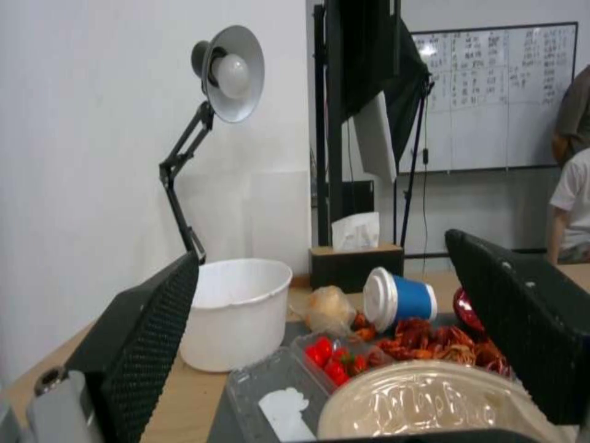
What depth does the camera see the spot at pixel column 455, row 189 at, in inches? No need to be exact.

Looks like 117 in.

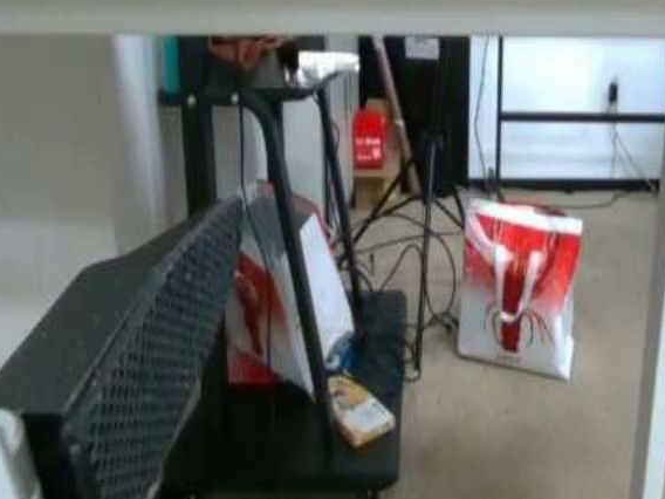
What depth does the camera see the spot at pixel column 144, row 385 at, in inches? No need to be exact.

Looks like 4 in.

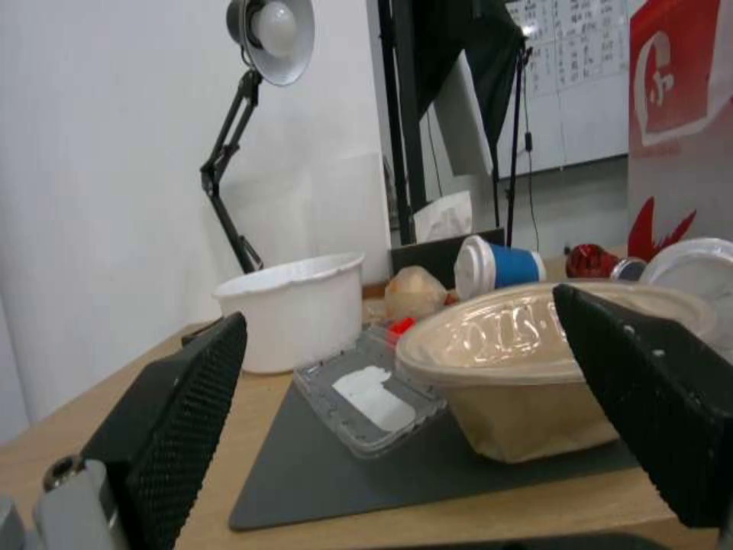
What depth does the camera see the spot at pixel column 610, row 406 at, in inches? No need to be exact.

Looks like 4 in.

